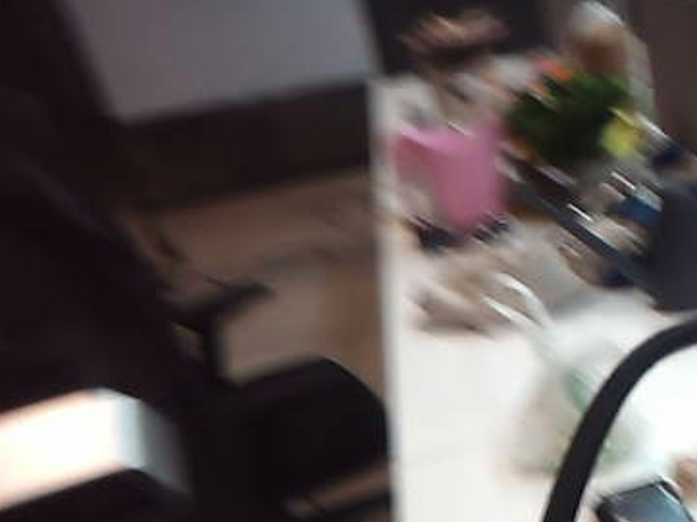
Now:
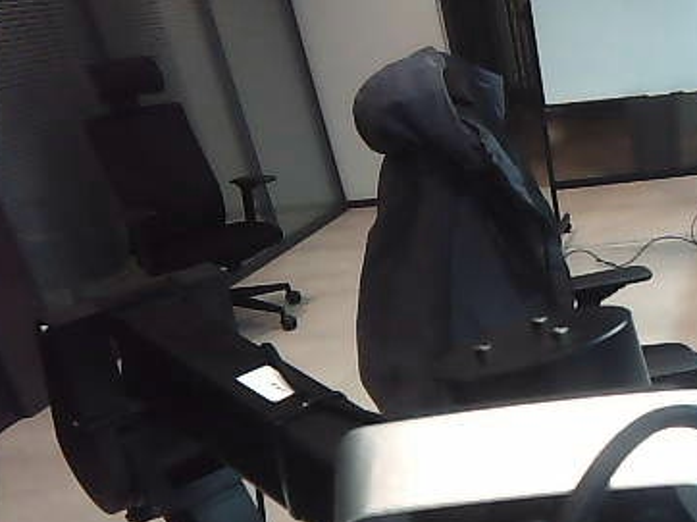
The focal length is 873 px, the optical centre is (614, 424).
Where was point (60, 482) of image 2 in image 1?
out of view
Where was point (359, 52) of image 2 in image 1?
out of view
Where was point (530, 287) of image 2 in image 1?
[120, 324]
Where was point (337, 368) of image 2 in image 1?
out of view
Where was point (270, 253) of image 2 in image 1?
out of view
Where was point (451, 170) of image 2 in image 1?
out of view
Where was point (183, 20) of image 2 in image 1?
out of view
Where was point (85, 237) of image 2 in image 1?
out of view
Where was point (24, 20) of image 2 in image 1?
out of view
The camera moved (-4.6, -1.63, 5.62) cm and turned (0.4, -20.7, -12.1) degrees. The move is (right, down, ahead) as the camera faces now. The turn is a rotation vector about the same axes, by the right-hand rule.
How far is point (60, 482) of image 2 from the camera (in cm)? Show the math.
Same point in image 1: out of view, so can't triangulate
Depth ~ 289.2 cm
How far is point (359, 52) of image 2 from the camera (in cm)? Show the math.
Same point in image 1: out of view, so can't triangulate
Depth ~ 504.9 cm
